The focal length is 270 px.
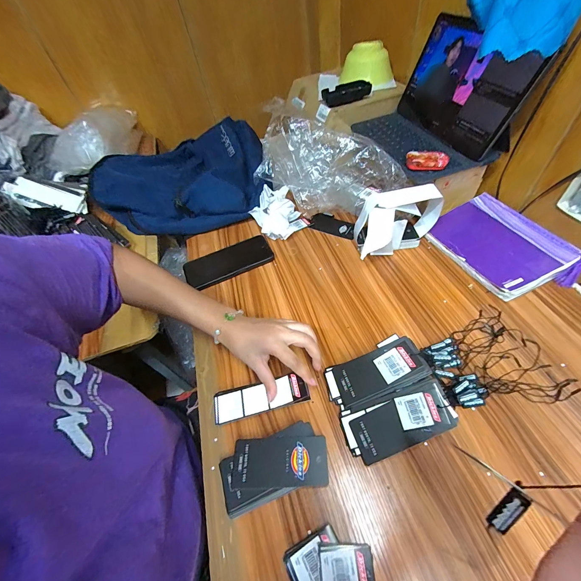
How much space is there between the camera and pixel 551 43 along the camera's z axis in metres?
0.304

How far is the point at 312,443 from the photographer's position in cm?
32.1

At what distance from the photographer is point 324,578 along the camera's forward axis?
0.251 metres

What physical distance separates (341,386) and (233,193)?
0.470 m

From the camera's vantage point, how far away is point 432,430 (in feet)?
0.949

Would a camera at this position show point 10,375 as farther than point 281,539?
No

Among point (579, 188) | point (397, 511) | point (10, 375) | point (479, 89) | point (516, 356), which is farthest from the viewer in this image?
point (479, 89)

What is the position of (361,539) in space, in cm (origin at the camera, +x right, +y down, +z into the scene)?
(7.2, 25.0, 27.1)

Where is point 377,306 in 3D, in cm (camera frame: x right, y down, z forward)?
(14.4, 2.6, 44.6)

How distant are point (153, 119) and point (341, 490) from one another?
4.896 ft

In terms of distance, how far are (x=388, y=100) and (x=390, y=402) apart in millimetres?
664

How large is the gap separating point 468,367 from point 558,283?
0.228 meters

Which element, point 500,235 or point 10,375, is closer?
point 10,375

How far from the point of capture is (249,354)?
354 mm

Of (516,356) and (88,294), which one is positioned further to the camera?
(516,356)

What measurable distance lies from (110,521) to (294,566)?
0.176 m

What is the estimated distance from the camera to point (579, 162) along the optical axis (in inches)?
15.09

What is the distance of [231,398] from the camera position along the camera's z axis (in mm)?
364

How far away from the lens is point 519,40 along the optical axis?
1.011 feet

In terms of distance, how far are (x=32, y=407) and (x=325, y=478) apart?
26.8cm

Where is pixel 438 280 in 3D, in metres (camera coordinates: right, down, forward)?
(0.258, -0.018, 0.464)

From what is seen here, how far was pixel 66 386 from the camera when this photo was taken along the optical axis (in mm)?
218

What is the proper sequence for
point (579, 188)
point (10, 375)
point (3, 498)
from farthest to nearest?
1. point (579, 188)
2. point (10, 375)
3. point (3, 498)
